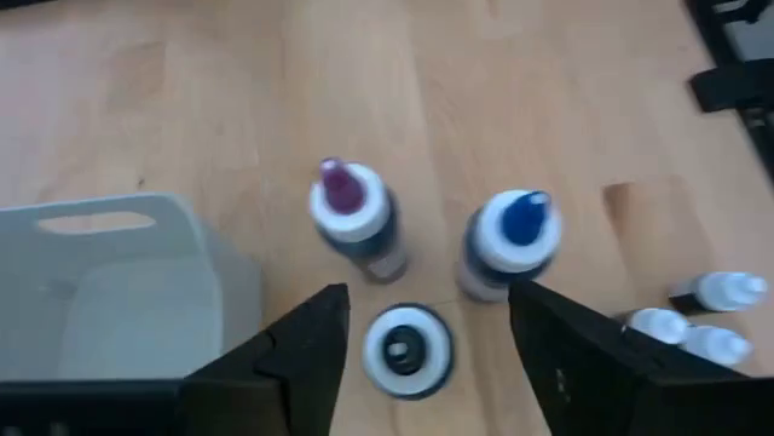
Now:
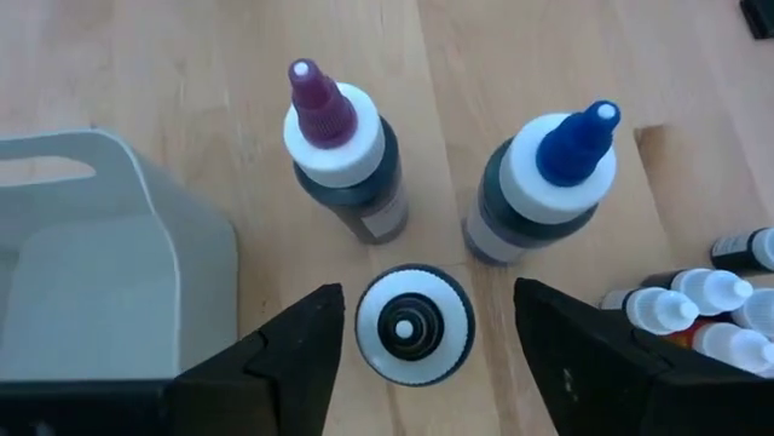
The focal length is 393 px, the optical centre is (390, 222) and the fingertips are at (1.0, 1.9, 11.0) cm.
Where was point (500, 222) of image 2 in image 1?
[477, 269]
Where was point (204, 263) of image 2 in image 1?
[238, 296]
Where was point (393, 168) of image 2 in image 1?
[395, 227]
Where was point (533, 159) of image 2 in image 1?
[495, 225]
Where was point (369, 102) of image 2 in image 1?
[377, 179]
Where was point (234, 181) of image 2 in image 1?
[260, 227]
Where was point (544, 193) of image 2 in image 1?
[505, 250]
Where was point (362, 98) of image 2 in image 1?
[371, 178]
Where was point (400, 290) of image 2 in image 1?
[396, 323]
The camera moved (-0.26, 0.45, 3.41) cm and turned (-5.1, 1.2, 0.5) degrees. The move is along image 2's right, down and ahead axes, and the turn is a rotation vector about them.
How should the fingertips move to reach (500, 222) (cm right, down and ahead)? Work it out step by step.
Match in image 1: (477, 269)
Lens distortion: small
With the camera's turn undone = (477, 269) rotated by (5.1, -1.2, -0.5) degrees = (468, 233)
Shift in x = 468 - 500 = -32 px
Pixels from centre = 468 - 390 = 78 px
Depth = (focal length * move right - pixels from centre * move ahead) / shift = (393 * (-0.26) - 78 * 3.41) / (-32) = (-102.18 - 265.98) / (-32) = -368.16 / (-32) = 11.5 cm
Right of the camera = (x - centre x) * depth / focal length = (500 - 390) * 11.5 / 393 = 3.2 cm
Down from the camera = (y - centre y) * depth / focal length = (222 - 222) * 11.5 / 393 = 0.0 cm
From the fingertips = (right, down, depth) - fingertips = (3.2, 0.0, 11.5) - (1.0, 1.9, 11.0) = (2.2, -1.9, 0.5) cm
Between the fingers? maybe
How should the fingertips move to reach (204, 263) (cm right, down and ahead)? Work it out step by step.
Match in image 1: (238, 296)
Lens distortion: small
With the camera's turn undone = (238, 296) rotated by (5.1, -1.2, -0.5) degrees = (231, 262)
Shift in x = 231 - 204 = 27 px
Pixels from centre = 231 - 390 = -159 px
Depth = (focal length * move right - pixels from centre * move ahead) / shift = (393 * (-0.26) - (-159) * 3.41) / 27 = (-102.18 - (-542.19)) / 27 = 440.01 / 27 = 16.3 cm
Right of the camera = (x - centre x) * depth / focal length = (204 - 390) * 16.3 / 393 = -7.7 cm
Down from the camera = (y - centre y) * depth / focal length = (263 - 222) * 16.3 / 393 = 1.7 cm
From the fingertips = (right, down, depth) - fingertips = (-7.7, 1.7, 16.3) - (1.0, 1.9, 11.0) = (-8.7, -0.2, 5.3) cm
Between the fingers? no
